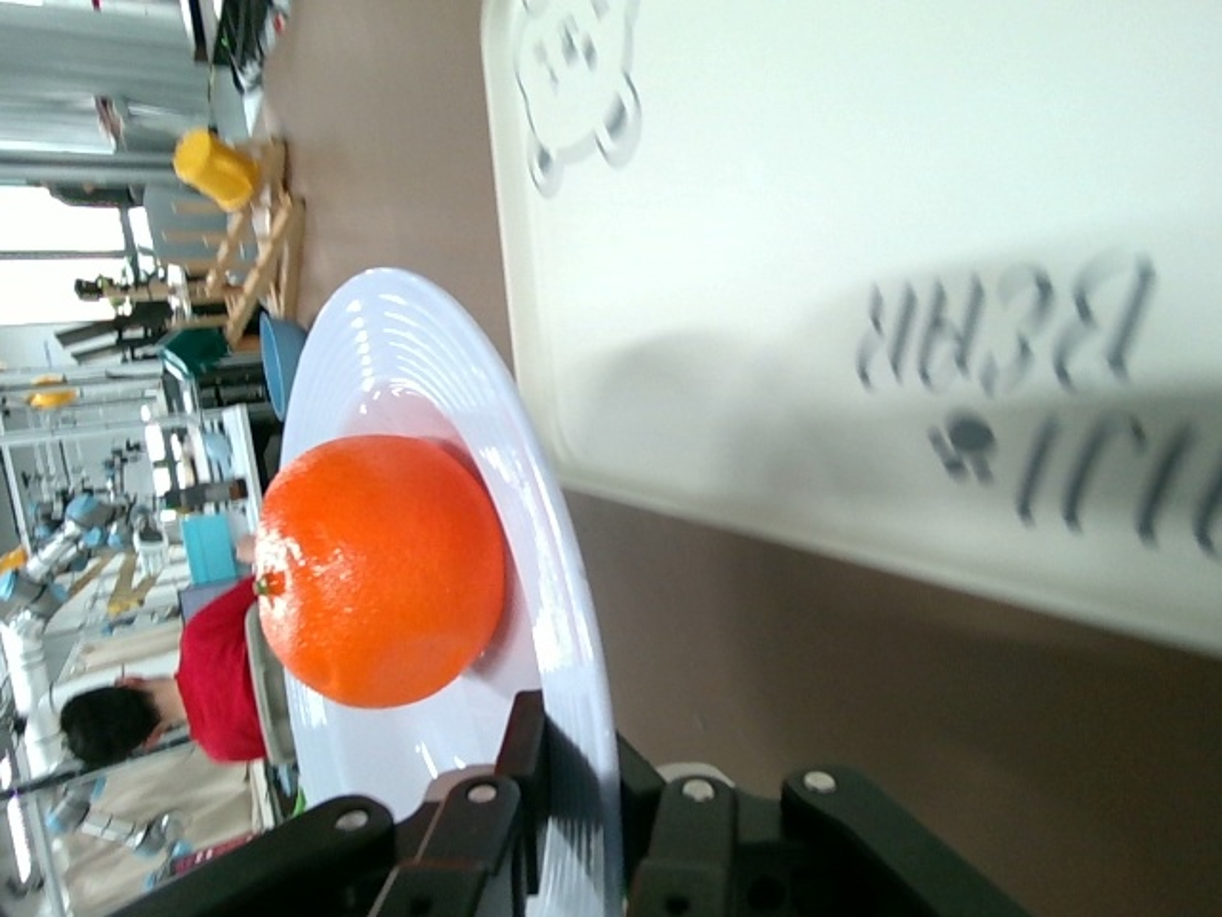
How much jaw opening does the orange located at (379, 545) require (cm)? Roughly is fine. About 6 centimetres.
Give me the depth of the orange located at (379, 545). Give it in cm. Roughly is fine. 18 centimetres, roughly.
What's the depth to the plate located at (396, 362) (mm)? It's about 193 millimetres away.
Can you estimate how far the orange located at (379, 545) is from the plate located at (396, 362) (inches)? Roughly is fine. I get 2 inches.
